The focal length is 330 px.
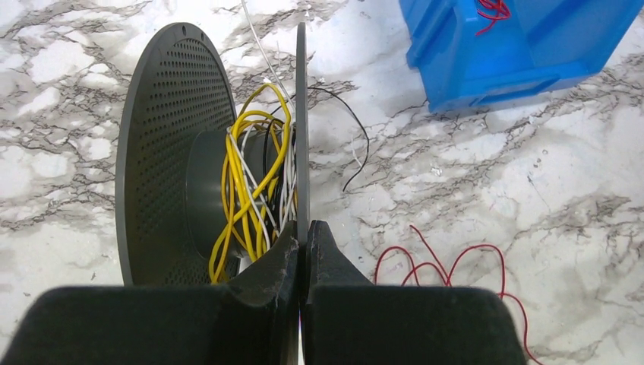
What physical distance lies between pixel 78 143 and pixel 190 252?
218 mm

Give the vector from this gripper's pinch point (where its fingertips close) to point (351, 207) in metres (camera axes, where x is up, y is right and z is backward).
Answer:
(-0.002, 0.033, -0.168)

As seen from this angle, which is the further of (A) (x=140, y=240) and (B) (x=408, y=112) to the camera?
(B) (x=408, y=112)

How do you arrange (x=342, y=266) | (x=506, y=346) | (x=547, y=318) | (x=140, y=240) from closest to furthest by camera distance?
(x=506, y=346)
(x=342, y=266)
(x=140, y=240)
(x=547, y=318)

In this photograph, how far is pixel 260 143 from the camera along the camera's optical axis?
0.607 feet

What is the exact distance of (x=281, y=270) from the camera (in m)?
0.088

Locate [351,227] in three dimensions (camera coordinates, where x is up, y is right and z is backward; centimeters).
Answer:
(-3.9, 2.6, -31.5)

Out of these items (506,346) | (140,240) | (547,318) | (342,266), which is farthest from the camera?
(547,318)

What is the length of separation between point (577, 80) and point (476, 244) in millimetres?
181

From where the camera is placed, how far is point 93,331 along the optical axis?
0.101ft

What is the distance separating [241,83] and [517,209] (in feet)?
1.003

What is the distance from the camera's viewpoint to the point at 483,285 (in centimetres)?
31.6

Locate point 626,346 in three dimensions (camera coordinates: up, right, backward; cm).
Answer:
(-15.5, 29.3, -31.7)

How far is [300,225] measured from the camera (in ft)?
0.392

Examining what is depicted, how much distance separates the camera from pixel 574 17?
29.8 cm

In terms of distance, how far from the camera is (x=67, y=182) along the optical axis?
301 millimetres

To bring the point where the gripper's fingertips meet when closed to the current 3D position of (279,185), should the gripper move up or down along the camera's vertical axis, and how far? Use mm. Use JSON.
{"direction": "up", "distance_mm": 19}

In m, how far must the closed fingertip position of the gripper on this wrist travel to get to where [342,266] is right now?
0.060

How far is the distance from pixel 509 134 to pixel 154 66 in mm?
331

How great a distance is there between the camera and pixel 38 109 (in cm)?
30.9

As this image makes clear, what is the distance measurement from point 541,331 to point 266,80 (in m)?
0.364

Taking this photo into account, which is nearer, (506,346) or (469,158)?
(506,346)

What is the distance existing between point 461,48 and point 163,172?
22.3 centimetres

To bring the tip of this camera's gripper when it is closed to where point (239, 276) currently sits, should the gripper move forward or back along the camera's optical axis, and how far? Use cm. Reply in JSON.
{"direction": "back", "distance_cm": 6.4}

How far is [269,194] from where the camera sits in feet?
0.560

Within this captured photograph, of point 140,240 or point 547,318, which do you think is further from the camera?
point 547,318

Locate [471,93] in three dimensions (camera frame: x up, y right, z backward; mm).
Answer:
(80, 127, -284)
